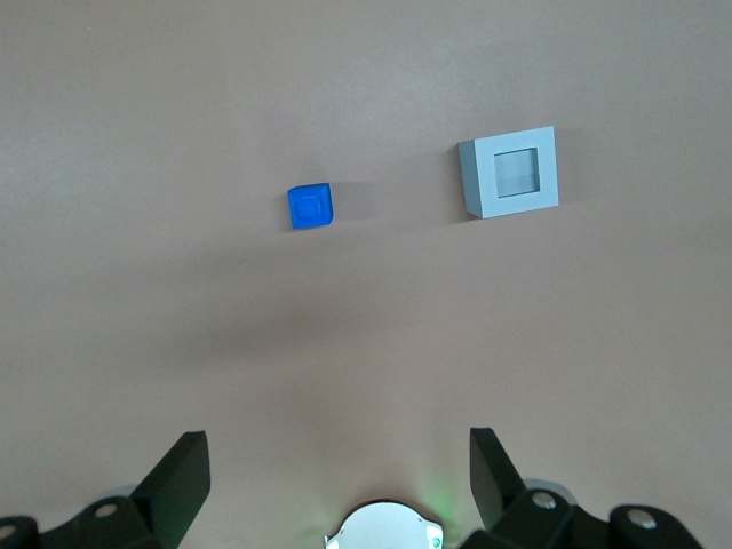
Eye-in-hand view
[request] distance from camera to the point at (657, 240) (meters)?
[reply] Approx. 0.607 m
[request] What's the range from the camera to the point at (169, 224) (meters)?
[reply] Approx. 0.577 m
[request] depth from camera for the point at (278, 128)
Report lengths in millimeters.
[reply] Approx. 553 mm
